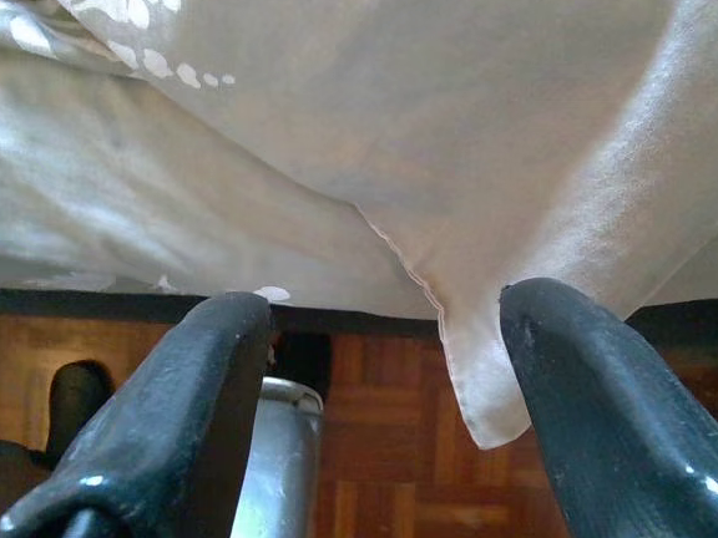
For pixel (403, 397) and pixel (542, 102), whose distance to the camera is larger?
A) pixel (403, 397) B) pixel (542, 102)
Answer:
A
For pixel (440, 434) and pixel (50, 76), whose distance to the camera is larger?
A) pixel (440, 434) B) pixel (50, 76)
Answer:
A
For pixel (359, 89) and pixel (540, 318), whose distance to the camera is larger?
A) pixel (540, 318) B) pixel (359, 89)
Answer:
B
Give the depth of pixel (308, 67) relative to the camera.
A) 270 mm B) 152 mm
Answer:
B
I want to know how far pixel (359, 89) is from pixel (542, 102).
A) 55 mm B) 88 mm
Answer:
A
